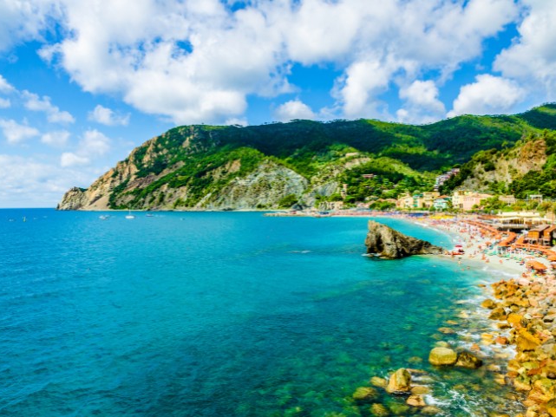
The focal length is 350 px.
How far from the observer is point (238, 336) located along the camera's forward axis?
887 inches

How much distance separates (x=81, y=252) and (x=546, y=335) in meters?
64.2

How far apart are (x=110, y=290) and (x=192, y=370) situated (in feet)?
68.1

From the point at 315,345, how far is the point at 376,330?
188 inches

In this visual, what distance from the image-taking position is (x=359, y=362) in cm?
1866

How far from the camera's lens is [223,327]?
2427cm

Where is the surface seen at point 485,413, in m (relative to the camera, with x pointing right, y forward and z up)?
(8.27, 14.16, -8.22)

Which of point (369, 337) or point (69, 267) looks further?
point (69, 267)

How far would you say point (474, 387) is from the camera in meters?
16.2

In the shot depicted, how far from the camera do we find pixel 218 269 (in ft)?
150

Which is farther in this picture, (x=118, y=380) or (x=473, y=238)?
(x=473, y=238)

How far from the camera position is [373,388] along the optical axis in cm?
1609

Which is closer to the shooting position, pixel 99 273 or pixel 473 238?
pixel 99 273

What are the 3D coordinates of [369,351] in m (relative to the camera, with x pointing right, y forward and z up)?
(5.24, 20.05, -8.20)

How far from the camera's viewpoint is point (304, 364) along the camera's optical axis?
1863 centimetres

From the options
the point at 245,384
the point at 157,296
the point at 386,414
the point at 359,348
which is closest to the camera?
the point at 386,414

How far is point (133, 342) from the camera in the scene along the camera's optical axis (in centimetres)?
2168

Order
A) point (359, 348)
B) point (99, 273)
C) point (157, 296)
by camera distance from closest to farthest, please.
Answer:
1. point (359, 348)
2. point (157, 296)
3. point (99, 273)

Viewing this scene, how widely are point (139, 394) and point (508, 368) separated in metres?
18.1

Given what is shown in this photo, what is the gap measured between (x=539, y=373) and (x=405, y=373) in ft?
20.1

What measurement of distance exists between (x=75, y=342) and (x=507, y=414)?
2332 cm

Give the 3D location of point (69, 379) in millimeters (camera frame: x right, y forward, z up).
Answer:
(-10497, 17183, -8622)

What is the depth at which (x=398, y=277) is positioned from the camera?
129 feet
